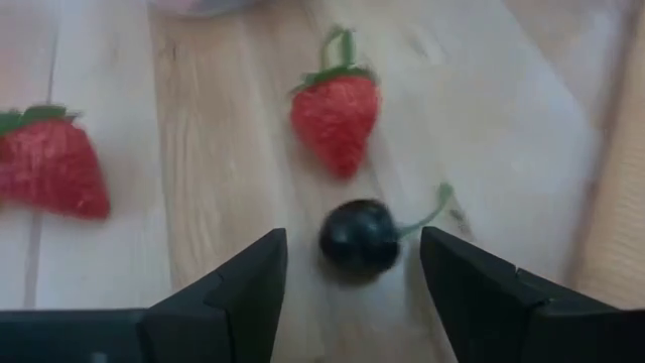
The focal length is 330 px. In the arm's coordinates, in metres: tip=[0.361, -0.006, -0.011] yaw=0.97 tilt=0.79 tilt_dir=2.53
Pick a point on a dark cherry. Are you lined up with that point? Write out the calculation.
Dark cherry: pixel (358, 240)
Where the gripper would land if lowered vertically: (355, 238)
Gap right in the picture: about -0.001 m
Gap up in the picture: about -0.004 m
Picture right, in the arm's axes = (cos(yaw), sin(yaw)) = (cos(0.97), sin(0.97)) = (0.565, 0.825)
Picture up, in the arm's axes = (-sin(yaw), cos(yaw)) = (-0.825, 0.565)
Move = gap right * picture right + gap up * picture up = -0.001 * (0.565, 0.825) + (-0.004) * (-0.825, 0.565) = (0.003, -0.003) m
Target = tip + move = (0.361, -0.006) + (0.003, -0.003) = (0.364, -0.009) m
Length of the move = sqrt(0.003^2 + (-0.003)^2) = 0.004 m
Lined up (within 0.02 m)? 0.004 < 0.02, so yes
